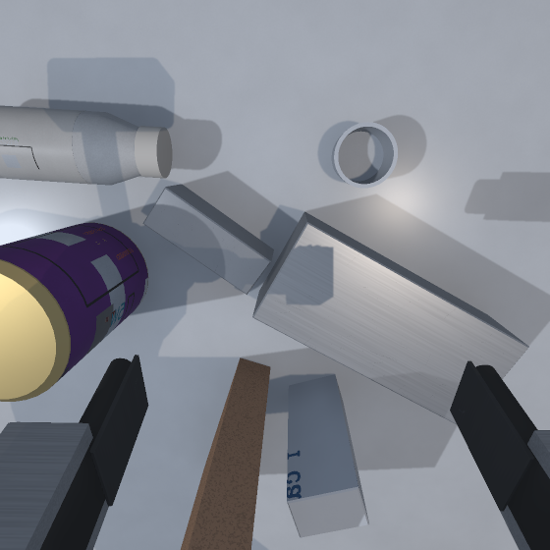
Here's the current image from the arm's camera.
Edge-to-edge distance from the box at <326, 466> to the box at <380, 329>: 3.0 cm
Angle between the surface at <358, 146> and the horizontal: 0°
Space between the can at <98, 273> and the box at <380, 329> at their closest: 8.0 cm
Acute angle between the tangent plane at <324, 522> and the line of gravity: 90°
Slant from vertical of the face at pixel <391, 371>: 90°
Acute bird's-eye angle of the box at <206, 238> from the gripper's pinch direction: 34°
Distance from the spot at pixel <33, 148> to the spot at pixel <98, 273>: 8.0 cm
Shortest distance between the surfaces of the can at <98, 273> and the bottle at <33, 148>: 2.7 cm
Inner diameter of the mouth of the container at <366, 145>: 3.3 cm
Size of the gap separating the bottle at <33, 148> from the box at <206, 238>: 0.6 cm
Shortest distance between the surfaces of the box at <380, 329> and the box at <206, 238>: 0.5 cm
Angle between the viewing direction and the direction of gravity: 16°
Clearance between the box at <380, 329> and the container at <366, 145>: 2.9 cm
